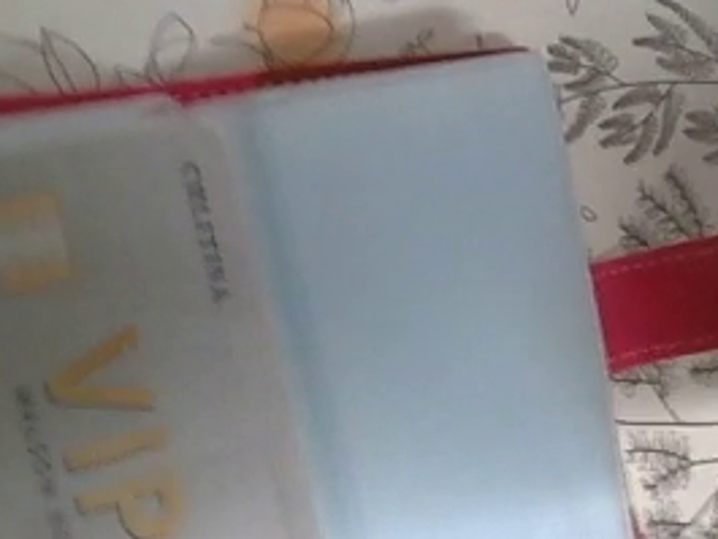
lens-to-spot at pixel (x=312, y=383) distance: 15.1 centimeters
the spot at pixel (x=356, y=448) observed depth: 15.4 centimeters
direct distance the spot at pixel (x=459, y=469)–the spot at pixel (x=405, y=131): 5.3 centimeters
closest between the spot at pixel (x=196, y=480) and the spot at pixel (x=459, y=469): the spot at pixel (x=196, y=480)
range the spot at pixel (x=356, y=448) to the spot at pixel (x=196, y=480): 2.6 centimeters
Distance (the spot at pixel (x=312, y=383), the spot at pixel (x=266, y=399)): 0.8 centimeters
